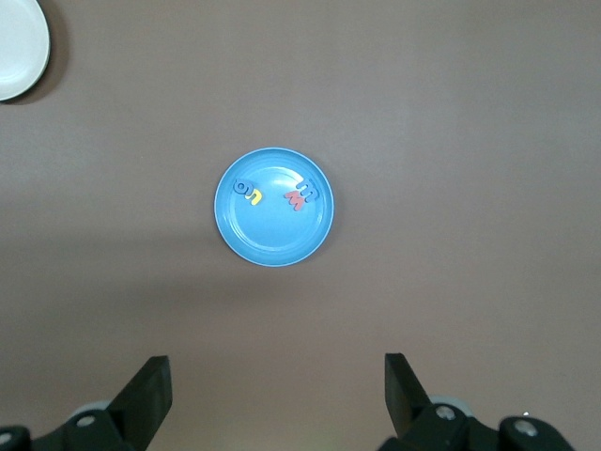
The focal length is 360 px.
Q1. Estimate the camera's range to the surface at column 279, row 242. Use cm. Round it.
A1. 63 cm.

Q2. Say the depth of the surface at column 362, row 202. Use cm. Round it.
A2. 63 cm.

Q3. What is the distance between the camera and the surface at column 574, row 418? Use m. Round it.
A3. 0.69 m.

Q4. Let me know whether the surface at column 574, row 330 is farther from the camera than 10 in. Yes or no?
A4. Yes.

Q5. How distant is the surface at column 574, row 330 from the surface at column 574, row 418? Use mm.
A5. 175 mm.

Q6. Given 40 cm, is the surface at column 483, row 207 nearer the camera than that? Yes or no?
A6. No.

